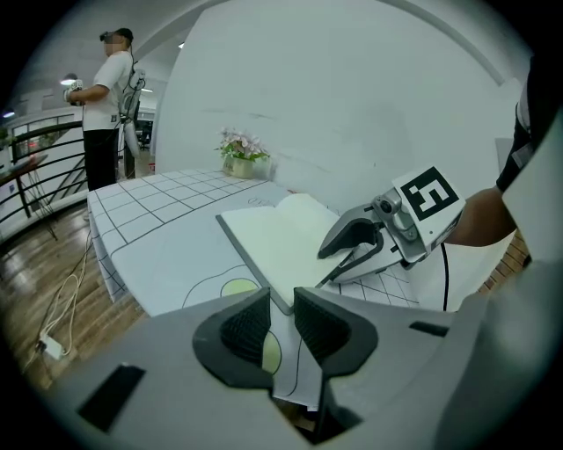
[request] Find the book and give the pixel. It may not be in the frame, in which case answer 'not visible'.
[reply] (281,242)
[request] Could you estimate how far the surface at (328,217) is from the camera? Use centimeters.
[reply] 33.0 cm.
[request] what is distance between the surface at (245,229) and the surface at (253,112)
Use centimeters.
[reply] 64.1 cm.
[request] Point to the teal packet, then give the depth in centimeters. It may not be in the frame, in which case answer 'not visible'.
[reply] not visible
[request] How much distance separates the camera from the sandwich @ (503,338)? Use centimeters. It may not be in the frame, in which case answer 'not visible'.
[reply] not visible
